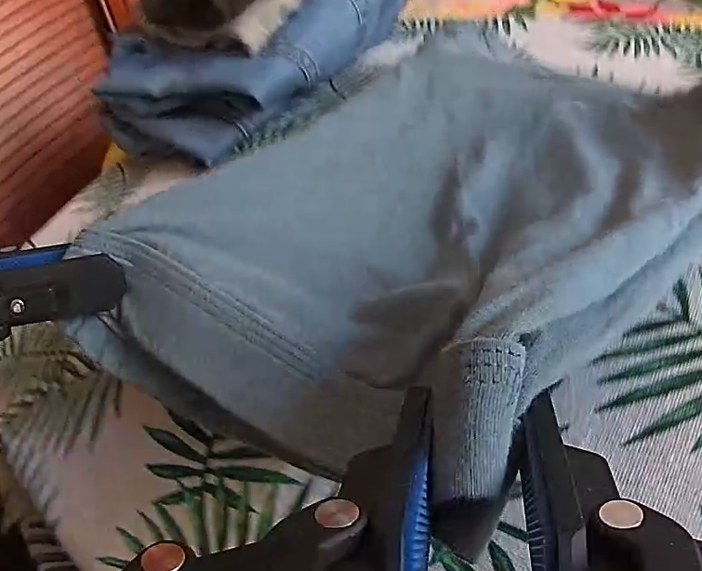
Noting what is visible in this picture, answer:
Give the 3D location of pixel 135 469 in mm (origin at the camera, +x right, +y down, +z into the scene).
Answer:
(-95, 77, 240)

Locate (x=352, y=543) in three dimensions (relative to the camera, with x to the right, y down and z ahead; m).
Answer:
(-0.001, 0.036, 0.079)

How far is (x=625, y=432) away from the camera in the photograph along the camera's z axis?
0.176 meters

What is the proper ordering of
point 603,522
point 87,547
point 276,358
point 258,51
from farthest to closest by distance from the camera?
point 258,51 → point 87,547 → point 276,358 → point 603,522

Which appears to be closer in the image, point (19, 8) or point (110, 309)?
point (110, 309)

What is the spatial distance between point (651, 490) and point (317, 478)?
0.114m

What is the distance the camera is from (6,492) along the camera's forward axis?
0.264 meters

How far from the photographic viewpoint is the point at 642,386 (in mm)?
185

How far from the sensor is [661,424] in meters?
0.172

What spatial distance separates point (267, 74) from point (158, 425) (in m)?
0.239

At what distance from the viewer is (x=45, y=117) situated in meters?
0.752

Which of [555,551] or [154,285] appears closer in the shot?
[555,551]

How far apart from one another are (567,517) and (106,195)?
1.497ft

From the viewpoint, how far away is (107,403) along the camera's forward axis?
275mm

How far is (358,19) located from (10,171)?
0.556 meters

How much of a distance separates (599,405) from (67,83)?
2.741 ft

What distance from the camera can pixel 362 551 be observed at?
78mm

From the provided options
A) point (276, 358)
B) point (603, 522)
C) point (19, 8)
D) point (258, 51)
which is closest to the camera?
point (603, 522)

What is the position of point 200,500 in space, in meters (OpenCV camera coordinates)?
(-0.061, 0.082, 0.218)

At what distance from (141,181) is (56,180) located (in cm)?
42.6

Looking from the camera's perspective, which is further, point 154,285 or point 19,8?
point 19,8

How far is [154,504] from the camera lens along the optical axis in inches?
8.83

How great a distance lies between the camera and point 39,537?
0.805 ft
